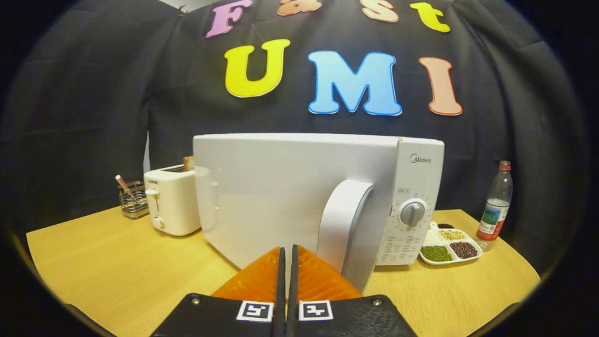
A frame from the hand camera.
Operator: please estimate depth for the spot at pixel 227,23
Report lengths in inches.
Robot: Around 29.4 in.
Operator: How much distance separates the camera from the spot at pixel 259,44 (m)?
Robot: I'd estimate 0.723 m.
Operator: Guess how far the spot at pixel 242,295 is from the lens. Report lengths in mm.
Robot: The spot at pixel 242,295 sits about 76 mm away.
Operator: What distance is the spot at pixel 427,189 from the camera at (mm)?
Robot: The spot at pixel 427,189 sits about 239 mm away.
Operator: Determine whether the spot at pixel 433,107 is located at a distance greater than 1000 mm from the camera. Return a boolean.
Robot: False
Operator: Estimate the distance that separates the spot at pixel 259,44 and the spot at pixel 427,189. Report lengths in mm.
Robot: It comes to 894 mm.
